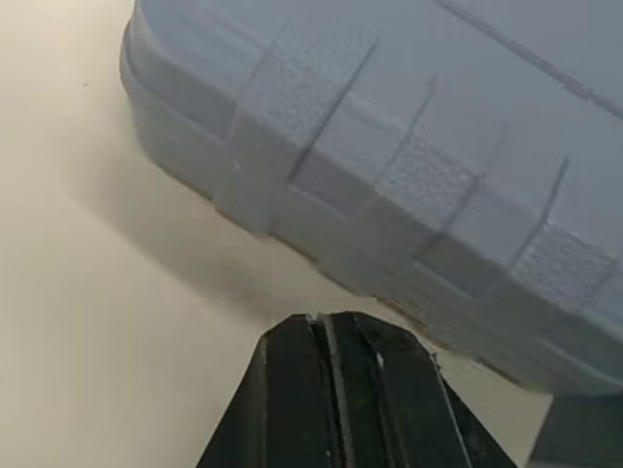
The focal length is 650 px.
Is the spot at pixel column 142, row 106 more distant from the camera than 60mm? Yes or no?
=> yes
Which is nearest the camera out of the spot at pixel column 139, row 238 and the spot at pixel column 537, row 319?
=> the spot at pixel column 537, row 319
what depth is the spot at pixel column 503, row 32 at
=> approx. 105mm
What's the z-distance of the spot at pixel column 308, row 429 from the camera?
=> approx. 62mm
